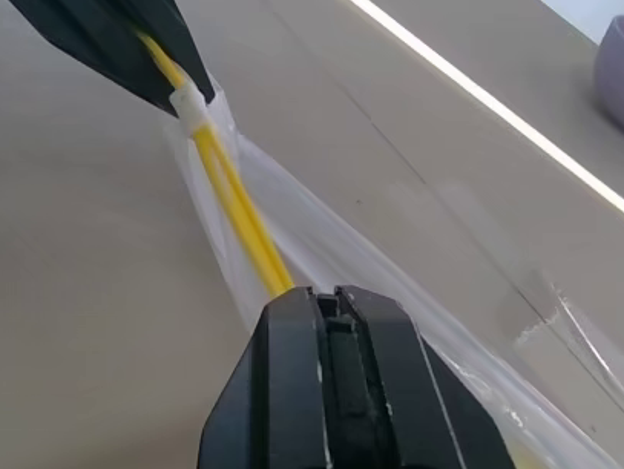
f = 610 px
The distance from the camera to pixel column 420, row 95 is 15 inches.
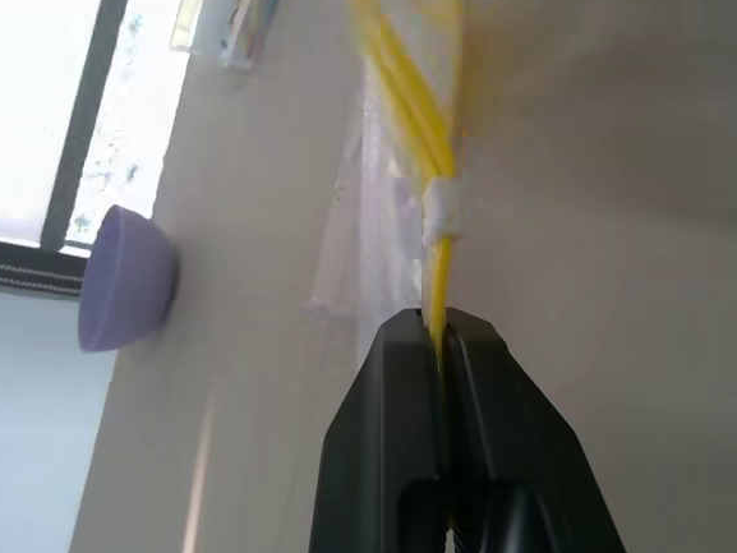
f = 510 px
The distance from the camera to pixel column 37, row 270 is 30 inches.
